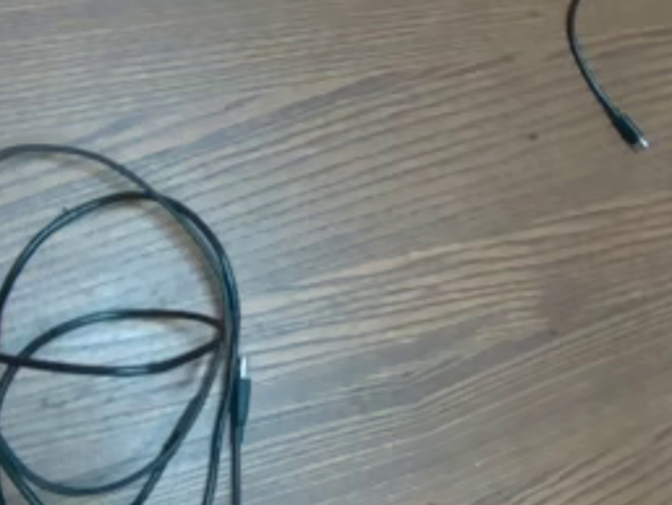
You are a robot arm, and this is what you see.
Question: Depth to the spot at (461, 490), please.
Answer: 0.523 m

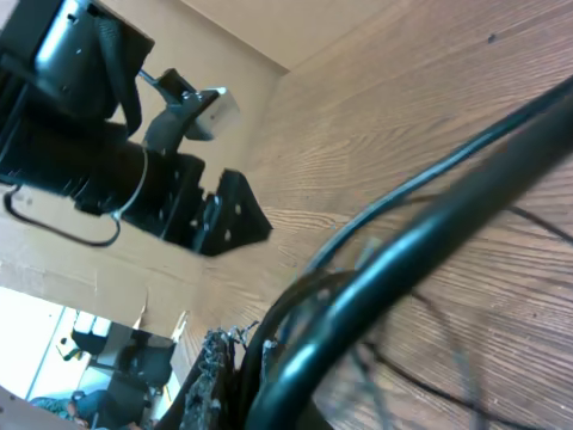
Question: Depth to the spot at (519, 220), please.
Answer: 0.328 m

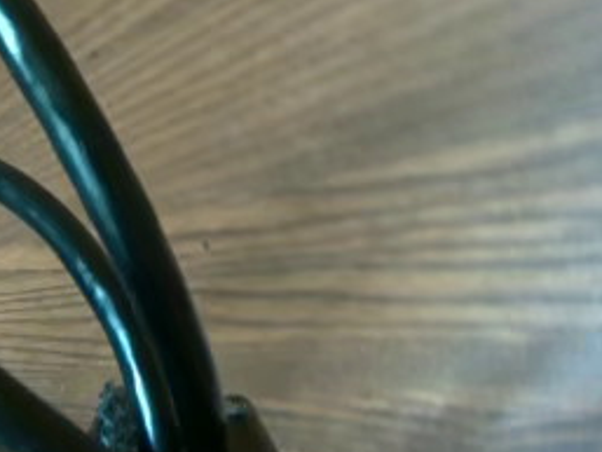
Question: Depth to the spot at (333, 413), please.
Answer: 0.245 m

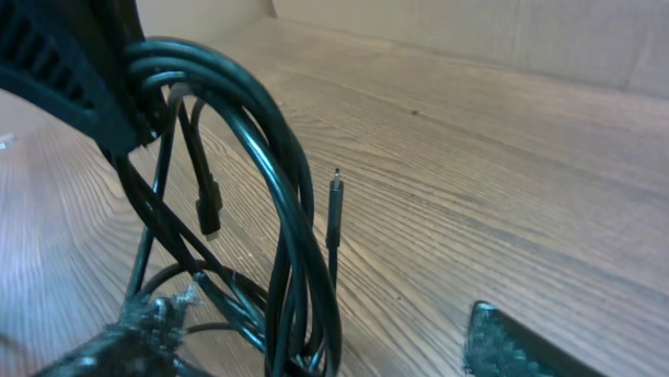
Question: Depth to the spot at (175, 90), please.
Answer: 0.107 m

